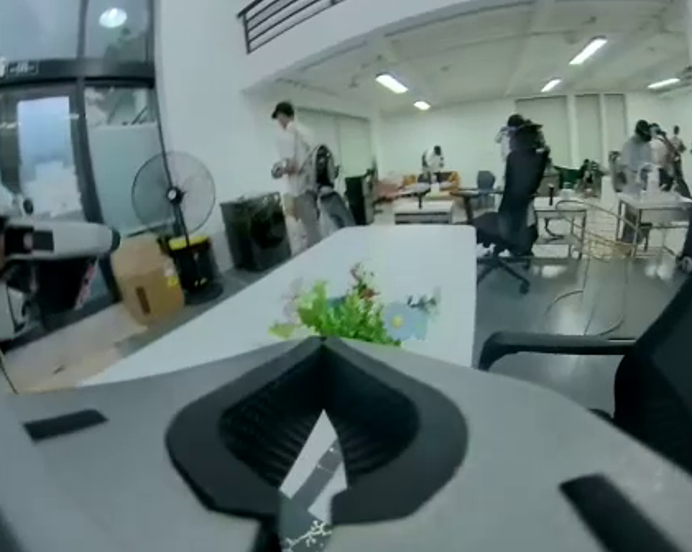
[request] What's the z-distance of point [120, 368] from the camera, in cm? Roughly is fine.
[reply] Estimated at 40 cm.
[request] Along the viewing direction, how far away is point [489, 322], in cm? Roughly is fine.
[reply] Estimated at 153 cm.
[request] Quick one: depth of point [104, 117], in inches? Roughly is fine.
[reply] Somewhere near 64 in.
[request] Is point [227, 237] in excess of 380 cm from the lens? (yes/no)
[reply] no
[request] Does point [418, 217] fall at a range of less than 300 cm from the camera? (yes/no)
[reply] yes
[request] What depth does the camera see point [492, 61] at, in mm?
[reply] Roughly 2786 mm from the viewpoint.
